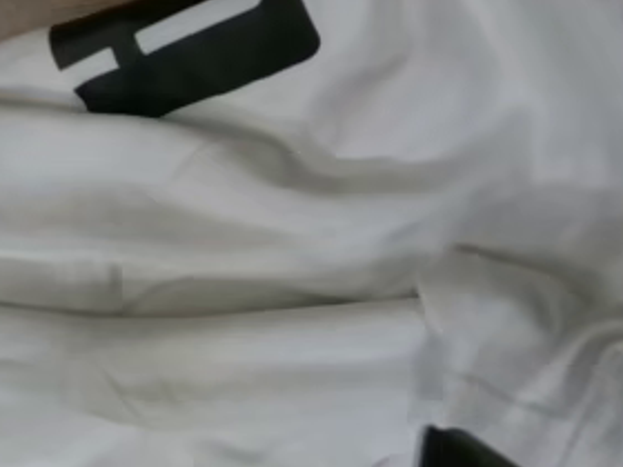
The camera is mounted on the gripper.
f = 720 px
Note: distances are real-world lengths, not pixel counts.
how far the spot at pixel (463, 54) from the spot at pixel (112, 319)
14.3 cm

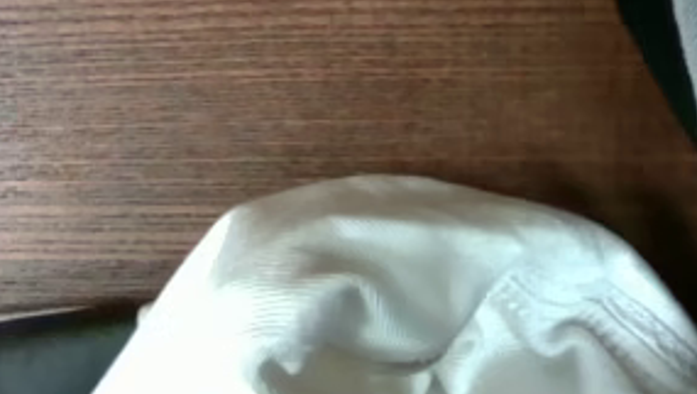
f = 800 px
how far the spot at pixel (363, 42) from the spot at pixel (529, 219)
4.5 cm

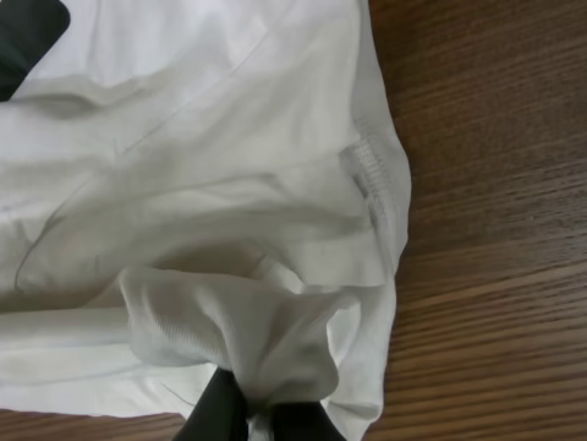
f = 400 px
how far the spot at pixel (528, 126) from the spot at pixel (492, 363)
11.1 cm

